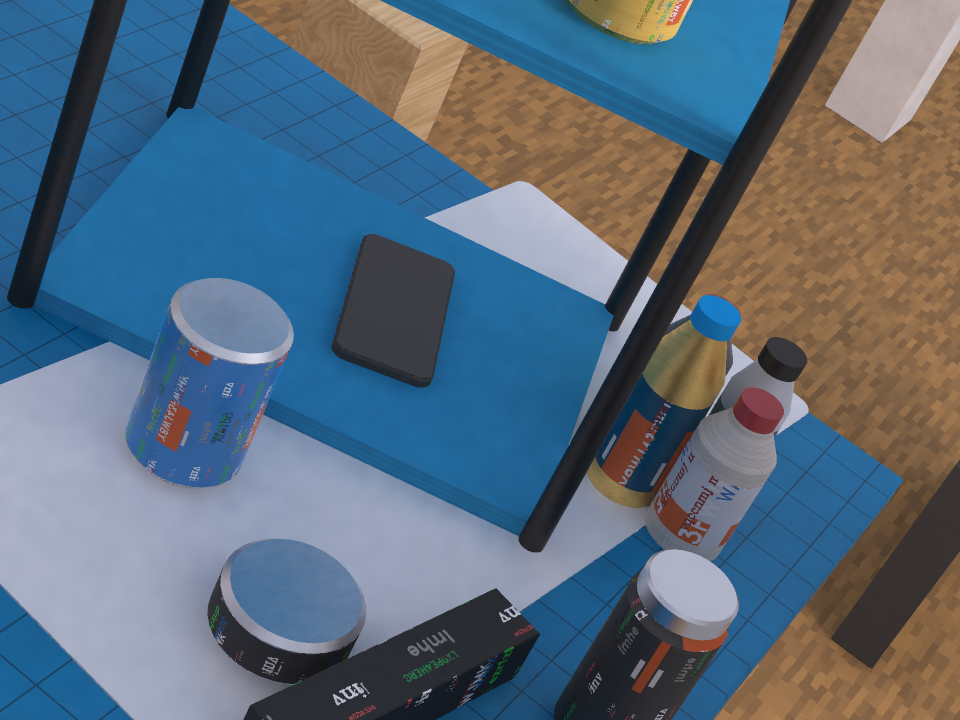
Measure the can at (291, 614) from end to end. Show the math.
Real span: about 8.3 cm
Edge pixels: (218, 578), (353, 645)
Span in the image = sqrt((353 - 218)^2 + (645 - 578)^2) = 151 px
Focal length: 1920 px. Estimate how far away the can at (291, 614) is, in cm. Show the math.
Distance from the camera = focal length * real span / span in the image = 1920 * 8.3 / 151 = 105.5 cm
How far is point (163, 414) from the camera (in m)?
1.117
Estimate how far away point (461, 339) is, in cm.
134.3
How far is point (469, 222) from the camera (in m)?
1.489
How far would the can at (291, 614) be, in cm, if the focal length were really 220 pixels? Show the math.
Distance from the camera = focal length * real span / span in the image = 220 * 8.3 / 151 = 12.1 cm
